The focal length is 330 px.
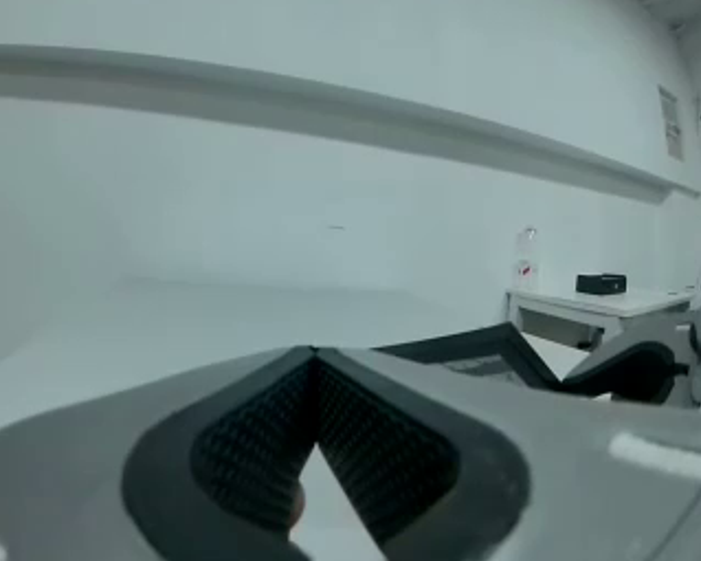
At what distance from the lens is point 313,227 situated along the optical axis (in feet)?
3.78

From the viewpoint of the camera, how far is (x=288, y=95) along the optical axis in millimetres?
1017

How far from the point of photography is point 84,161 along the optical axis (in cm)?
84.7

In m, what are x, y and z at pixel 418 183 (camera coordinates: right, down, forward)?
(0.273, -0.367, 1.254)

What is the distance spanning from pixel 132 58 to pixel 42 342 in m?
0.90

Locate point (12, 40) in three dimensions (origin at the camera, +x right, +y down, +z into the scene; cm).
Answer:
(-113.1, -70.7, 56.4)

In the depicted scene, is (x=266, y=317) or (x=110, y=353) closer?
(x=110, y=353)

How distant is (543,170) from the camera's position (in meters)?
1.47

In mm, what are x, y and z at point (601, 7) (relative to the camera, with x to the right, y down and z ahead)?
(1727, -1595, 1422)

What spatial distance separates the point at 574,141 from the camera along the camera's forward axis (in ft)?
4.66

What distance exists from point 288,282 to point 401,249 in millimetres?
442

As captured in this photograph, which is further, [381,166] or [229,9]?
[381,166]

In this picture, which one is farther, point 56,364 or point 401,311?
point 401,311

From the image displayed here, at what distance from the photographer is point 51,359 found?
0.37 m

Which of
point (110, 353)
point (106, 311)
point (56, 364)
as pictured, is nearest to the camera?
point (56, 364)

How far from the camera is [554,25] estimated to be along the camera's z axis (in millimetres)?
1285

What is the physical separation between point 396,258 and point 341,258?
8.66 inches

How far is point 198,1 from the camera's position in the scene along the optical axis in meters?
0.76

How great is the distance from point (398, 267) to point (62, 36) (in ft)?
4.82

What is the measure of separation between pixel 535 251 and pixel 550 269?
168 mm

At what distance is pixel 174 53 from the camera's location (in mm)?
778

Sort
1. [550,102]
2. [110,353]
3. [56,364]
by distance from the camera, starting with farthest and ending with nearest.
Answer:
[550,102] > [110,353] > [56,364]

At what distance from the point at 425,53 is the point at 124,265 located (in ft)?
4.43
